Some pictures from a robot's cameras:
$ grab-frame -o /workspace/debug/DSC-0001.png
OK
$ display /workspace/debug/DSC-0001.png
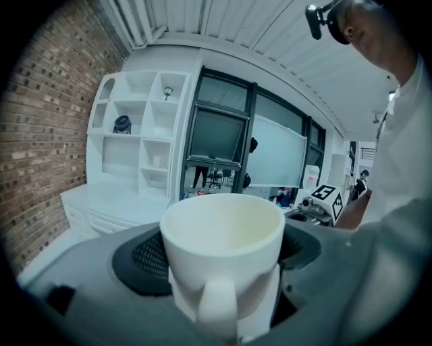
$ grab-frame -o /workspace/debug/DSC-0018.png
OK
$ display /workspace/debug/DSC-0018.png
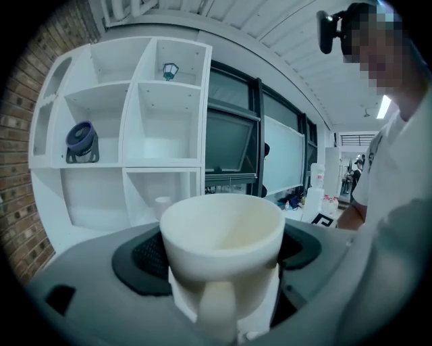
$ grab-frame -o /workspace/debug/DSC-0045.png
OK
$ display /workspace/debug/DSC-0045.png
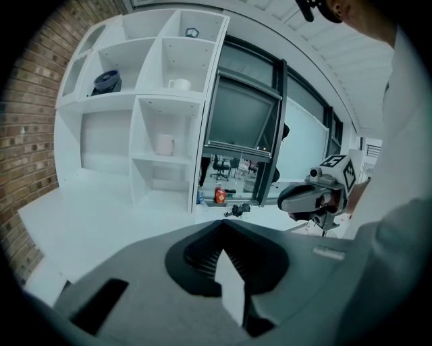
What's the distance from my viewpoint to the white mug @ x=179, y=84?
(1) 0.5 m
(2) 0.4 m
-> (2) 0.4 m
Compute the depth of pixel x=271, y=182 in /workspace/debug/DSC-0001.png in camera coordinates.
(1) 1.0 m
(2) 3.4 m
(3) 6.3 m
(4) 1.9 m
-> (4) 1.9 m
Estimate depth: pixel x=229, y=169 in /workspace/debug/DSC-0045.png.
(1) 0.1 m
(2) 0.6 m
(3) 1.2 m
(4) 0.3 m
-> (3) 1.2 m
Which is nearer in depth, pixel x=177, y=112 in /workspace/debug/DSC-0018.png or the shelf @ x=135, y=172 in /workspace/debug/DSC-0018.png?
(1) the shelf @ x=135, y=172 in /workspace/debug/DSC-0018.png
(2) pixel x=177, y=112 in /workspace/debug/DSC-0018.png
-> (1) the shelf @ x=135, y=172 in /workspace/debug/DSC-0018.png
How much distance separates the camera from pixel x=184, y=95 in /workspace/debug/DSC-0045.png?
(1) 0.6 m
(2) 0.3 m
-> (2) 0.3 m
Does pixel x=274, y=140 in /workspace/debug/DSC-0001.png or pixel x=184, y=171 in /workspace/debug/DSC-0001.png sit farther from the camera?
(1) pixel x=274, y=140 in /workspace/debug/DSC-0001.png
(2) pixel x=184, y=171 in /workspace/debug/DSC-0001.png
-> (1) pixel x=274, y=140 in /workspace/debug/DSC-0001.png
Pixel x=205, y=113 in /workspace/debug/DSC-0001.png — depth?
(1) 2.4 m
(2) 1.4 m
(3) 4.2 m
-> (2) 1.4 m
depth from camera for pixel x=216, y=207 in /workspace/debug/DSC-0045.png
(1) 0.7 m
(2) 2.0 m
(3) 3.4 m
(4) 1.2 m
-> (4) 1.2 m
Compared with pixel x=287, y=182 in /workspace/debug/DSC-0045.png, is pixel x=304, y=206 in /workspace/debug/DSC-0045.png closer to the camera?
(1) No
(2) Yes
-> (2) Yes
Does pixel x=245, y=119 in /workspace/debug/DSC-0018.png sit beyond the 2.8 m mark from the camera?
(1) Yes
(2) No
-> (2) No
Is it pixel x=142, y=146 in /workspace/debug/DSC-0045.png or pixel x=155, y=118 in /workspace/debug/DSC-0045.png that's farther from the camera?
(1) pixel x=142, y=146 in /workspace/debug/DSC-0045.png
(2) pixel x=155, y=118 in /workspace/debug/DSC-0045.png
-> (2) pixel x=155, y=118 in /workspace/debug/DSC-0045.png
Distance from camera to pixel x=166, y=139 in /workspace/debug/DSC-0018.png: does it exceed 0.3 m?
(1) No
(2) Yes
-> (2) Yes
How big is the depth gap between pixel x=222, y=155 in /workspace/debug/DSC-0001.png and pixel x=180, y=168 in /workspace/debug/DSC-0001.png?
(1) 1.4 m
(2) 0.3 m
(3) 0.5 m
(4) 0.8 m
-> (3) 0.5 m
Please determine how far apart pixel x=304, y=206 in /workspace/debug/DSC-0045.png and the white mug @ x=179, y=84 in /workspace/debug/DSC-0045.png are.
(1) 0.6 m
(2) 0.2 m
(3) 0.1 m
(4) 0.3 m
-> (1) 0.6 m
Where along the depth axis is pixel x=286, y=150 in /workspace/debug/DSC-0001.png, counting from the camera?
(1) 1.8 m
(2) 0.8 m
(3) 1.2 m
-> (1) 1.8 m
